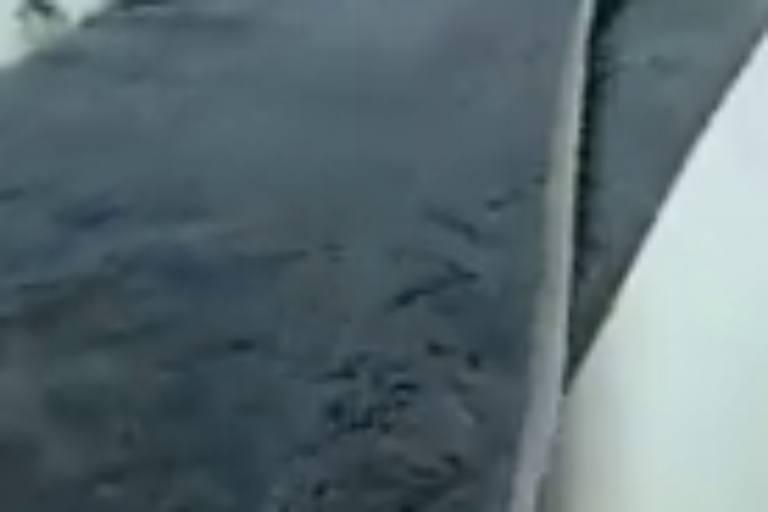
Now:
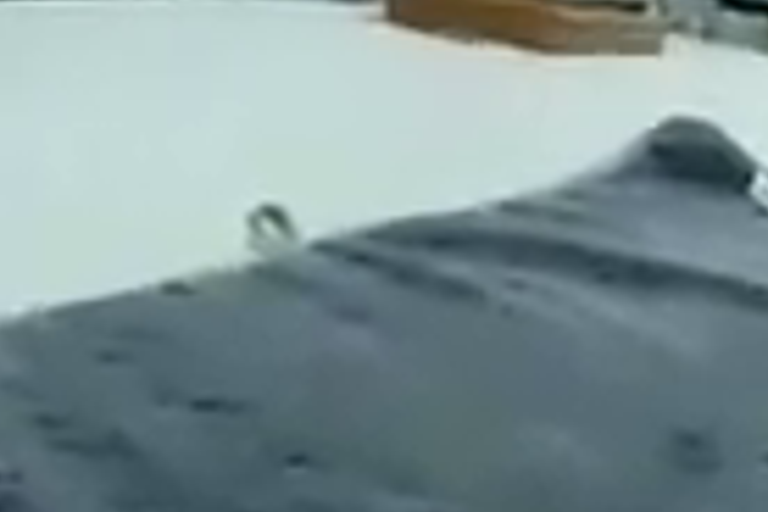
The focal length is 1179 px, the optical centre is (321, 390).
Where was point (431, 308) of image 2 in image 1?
[204, 48]
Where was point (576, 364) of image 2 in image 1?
[356, 62]
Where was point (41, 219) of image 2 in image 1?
out of view
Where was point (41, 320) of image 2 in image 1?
out of view
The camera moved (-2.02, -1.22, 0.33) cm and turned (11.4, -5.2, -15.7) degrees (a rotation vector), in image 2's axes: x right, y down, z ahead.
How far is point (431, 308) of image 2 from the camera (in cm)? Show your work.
In image 1: (204, 48)
Lens distortion: too large to triangulate
Estimated depth ≈ 42.5 cm
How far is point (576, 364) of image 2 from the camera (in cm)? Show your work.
In image 1: (356, 62)
Lens distortion: too large to triangulate
Estimated depth ≈ 39.0 cm
